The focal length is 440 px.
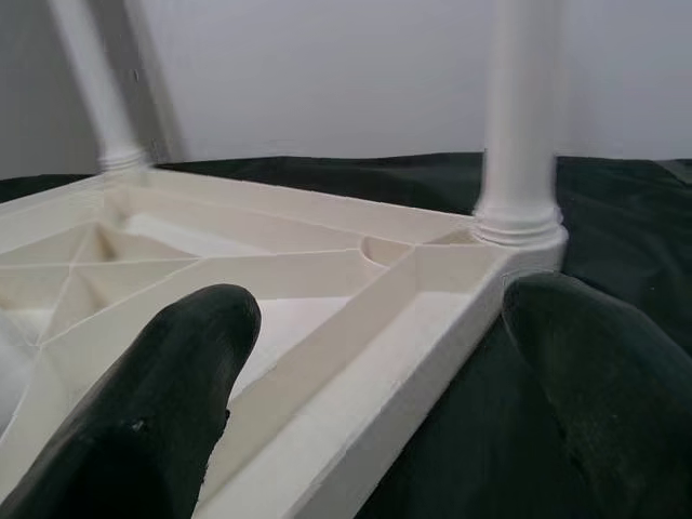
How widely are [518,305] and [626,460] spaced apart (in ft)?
0.115

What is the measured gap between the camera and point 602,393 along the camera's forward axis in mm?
69

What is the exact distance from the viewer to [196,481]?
6.8 centimetres

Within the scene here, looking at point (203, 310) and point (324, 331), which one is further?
point (324, 331)

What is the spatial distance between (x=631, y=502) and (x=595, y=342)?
23 mm

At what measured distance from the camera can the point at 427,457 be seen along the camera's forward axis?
16.5cm

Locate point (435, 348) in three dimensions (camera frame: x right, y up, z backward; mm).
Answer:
(38, -40, -183)

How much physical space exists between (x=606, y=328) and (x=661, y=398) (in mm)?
13

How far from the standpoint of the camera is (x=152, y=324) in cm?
7.2

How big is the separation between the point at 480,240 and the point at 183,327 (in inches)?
8.15

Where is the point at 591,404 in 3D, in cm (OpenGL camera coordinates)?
(4.0, -2.5, -7.1)

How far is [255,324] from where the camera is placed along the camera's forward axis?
0.098 metres

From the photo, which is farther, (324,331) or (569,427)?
(324,331)

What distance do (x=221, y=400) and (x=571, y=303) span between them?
0.217ft

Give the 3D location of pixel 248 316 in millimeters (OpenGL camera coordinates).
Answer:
(-21, -13, -94)

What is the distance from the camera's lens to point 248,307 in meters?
0.095

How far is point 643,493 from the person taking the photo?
0.062m

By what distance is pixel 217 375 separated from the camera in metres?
0.077

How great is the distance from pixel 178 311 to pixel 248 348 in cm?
2.1

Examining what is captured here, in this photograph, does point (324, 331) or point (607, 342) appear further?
point (324, 331)

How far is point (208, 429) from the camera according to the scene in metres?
0.073
